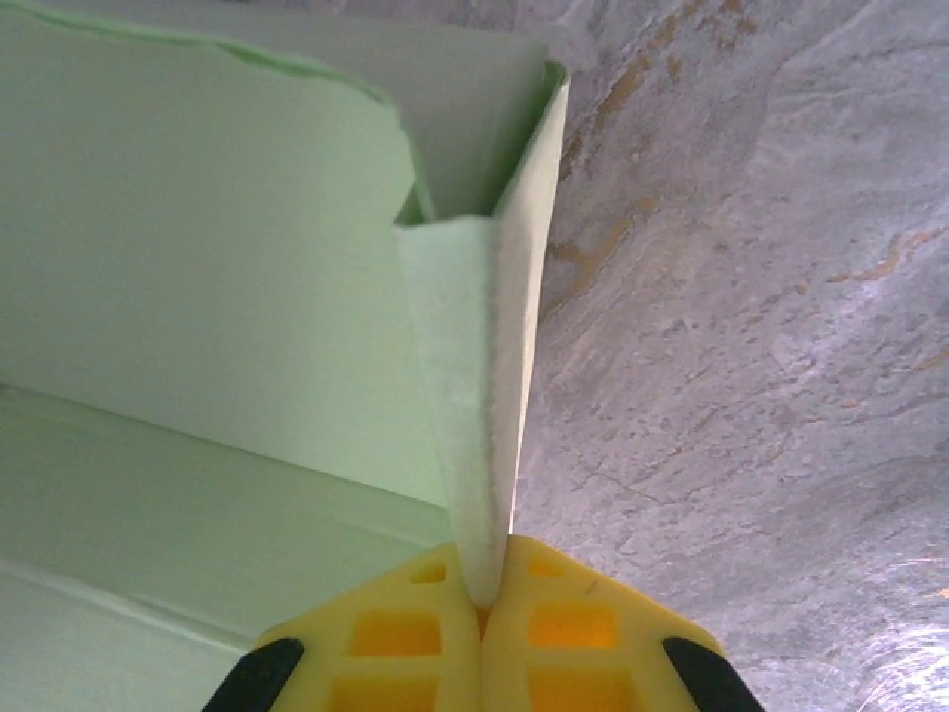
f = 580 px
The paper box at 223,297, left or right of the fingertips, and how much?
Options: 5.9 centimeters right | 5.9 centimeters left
5.9 centimeters left
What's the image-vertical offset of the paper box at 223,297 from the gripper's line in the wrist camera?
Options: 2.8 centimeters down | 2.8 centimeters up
2.8 centimeters up
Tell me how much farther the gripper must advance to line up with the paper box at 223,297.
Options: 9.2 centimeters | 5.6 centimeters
5.6 centimeters
